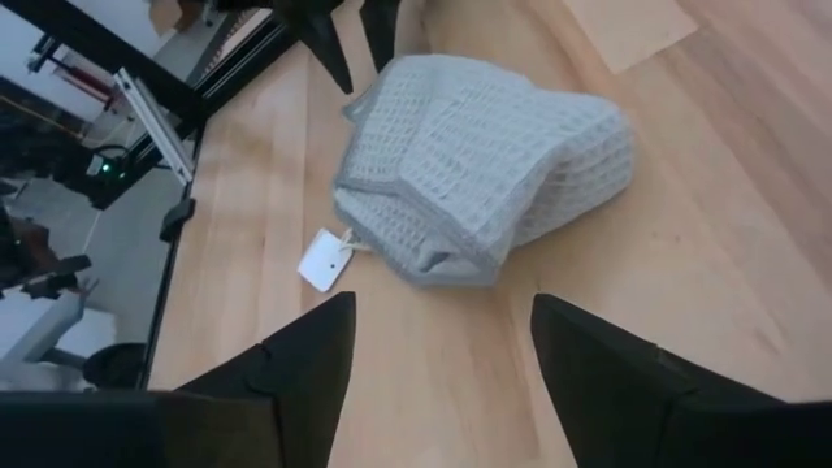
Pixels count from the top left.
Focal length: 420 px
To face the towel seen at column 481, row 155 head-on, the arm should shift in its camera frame up.
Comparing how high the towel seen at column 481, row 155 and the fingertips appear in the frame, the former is higher.
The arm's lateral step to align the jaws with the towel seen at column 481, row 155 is 2 centimeters to the right.
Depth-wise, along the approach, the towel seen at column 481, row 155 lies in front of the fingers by 8 centimeters.
